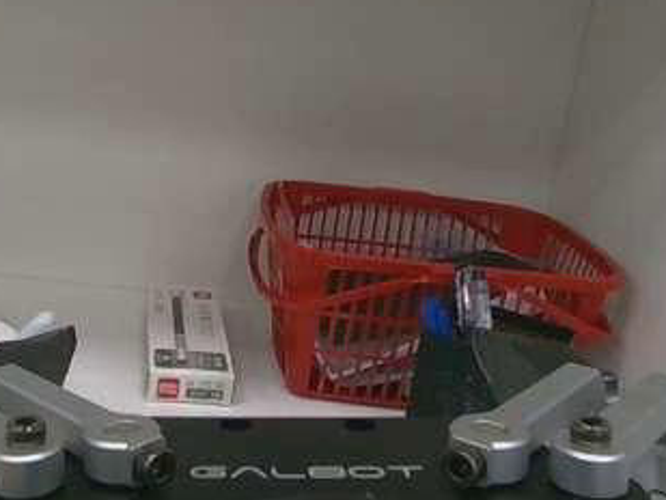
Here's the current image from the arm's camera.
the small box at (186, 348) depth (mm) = 573
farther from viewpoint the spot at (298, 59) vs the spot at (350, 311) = spot at (298, 59)
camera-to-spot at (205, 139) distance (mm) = 666
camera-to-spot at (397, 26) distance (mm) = 658
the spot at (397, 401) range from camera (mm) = 589
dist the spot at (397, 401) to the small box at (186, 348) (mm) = 147
